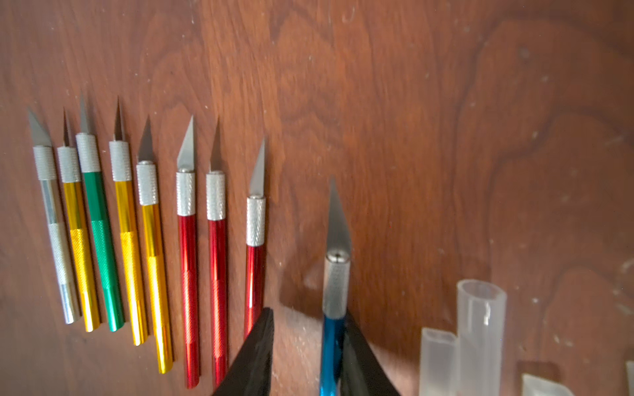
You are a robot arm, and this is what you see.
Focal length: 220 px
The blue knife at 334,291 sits 0.093 meters from the camera.
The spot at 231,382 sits 0.058 meters from the camera.
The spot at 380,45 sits 0.081 meters from the camera.
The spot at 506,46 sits 0.070 meters from the camera.
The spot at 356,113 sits 0.086 meters from the camera.
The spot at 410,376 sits 0.092 meters from the camera.
